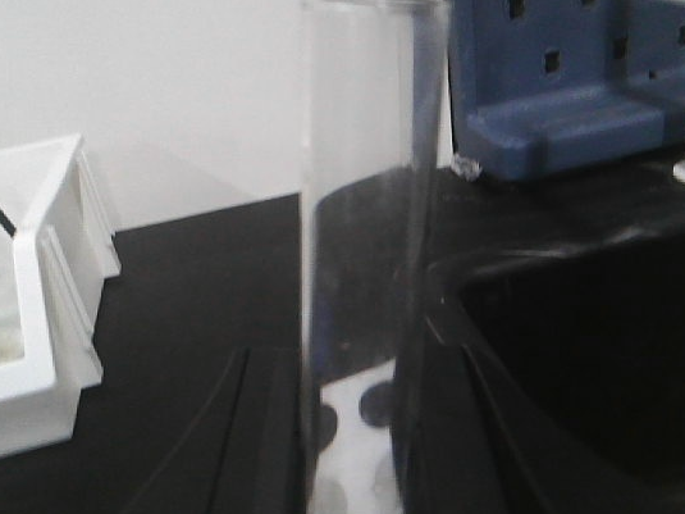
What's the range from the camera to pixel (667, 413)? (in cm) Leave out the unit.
53
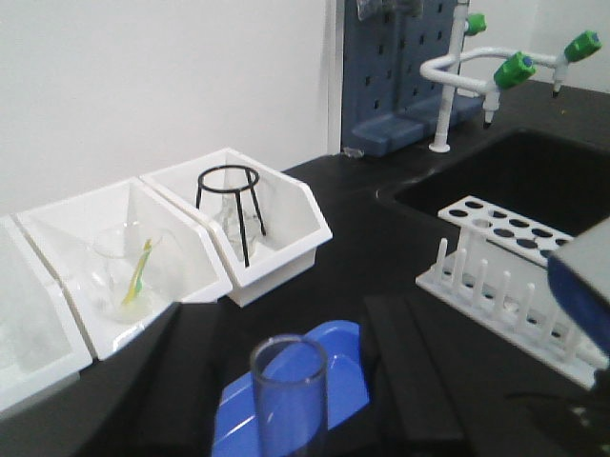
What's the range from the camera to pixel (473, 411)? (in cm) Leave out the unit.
8
